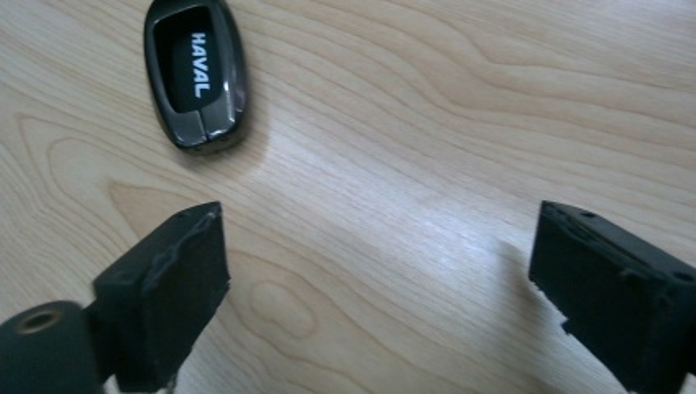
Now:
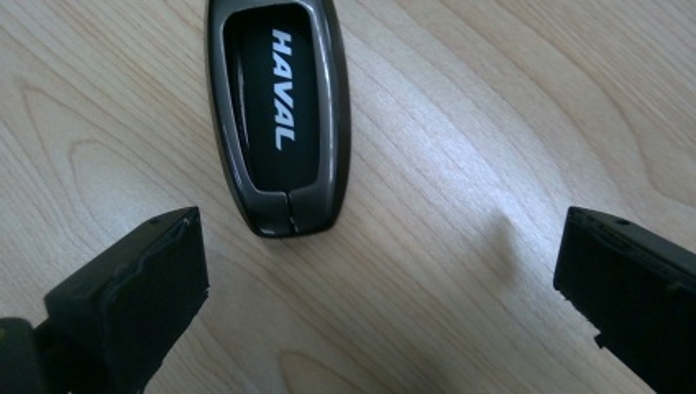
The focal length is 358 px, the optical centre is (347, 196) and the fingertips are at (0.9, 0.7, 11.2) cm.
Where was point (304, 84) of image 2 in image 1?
[213, 56]
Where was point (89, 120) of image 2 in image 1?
[64, 126]
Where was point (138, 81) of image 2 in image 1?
[102, 93]
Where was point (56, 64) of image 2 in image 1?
[45, 98]
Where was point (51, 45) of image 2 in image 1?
[44, 88]
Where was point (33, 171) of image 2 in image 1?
[19, 170]
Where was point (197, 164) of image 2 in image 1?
[144, 134]
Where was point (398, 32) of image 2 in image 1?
[283, 22]
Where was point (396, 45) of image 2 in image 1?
[283, 29]
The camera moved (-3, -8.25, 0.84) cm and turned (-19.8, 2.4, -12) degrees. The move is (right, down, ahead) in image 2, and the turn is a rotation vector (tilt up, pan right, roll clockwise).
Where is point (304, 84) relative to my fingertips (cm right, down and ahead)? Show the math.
In image 1: (213, 56)
Lens distortion: small
Without the rotation = (213, 56) rotated by (19.8, -2.4, 12) degrees = (215, -158)
Disparity in y = -158 − 84 = -242 px
Pixels from centre = -158 − 196 = -354 px
Depth = (focal length × move down − pixels from centre × move ahead) / disparity = (358 × (-8.25) − (-354) × 0.84) / (-242) = (-2953.5 − (-297.36)) / (-242) = -2656.14 / (-242) = 11.0 cm
Right of the camera = (x − centre x) × depth / focal length = (304 − 347) × 11.0 / 358 = -1.3 cm
Down from the camera = (y − centre y) × depth / focal length = (84 − 196) × 11.0 / 358 = -3.4 cm
Offset = (right, down, depth) − fingertips = (-1.3, -3.4, 11.0) − (0.9, 0.7, 11.2) = (-2.2, -4.1, -0.2) cm
Between the fingers? no
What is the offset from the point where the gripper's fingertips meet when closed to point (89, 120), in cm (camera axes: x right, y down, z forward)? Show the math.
In image 1: (64, 126)
Lens distortion: small
Without the rotation = (64, 126) rotated by (19.8, -2.4, 12) degrees = (23, -101)
Disparity in y = -101 − 120 = -221 px
Pixels from centre = -101 − 196 = -297 px
Depth = (focal length × move down − pixels from centre × move ahead) / disparity = (358 × (-8.25) − (-297) × 0.84) / (-221) = (-2953.5 − (-249.48)) / (-221) = -2704.02 / (-221) = 12.2 cm
Right of the camera = (x − centre x) × depth / focal length = (89 − 347) × 12.2 / 358 = -8.8 cm
Down from the camera = (y − centre y) × depth / focal length = (120 − 196) × 12.2 / 358 = -2.6 cm
Offset = (right, down, depth) − fingertips = (-8.8, -2.6, 12.2) − (0.9, 0.7, 11.2) = (-9.7, -3.3, 1.0) cm
Between the fingers? no
